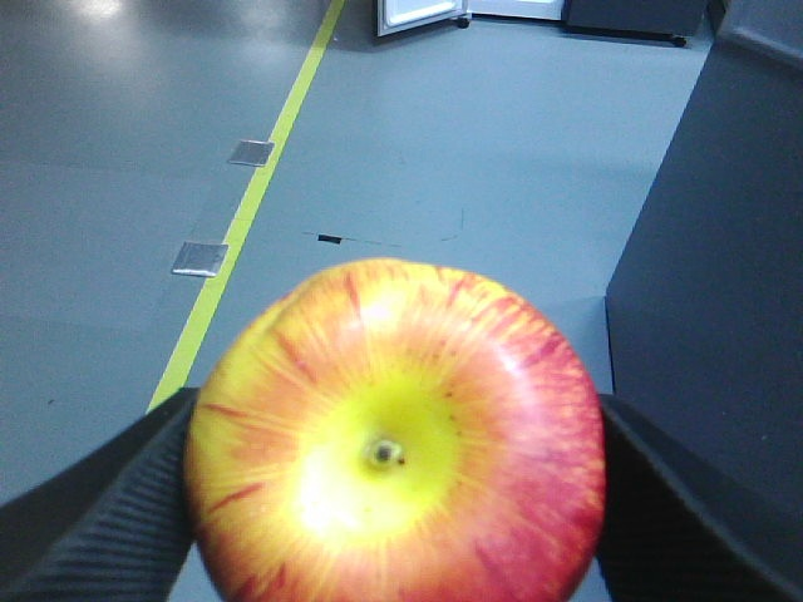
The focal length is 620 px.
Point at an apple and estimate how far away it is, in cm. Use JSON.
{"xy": [394, 439], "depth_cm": 10.4}
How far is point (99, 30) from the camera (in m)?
2.417
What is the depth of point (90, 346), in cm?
146.7
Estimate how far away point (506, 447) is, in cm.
10.1
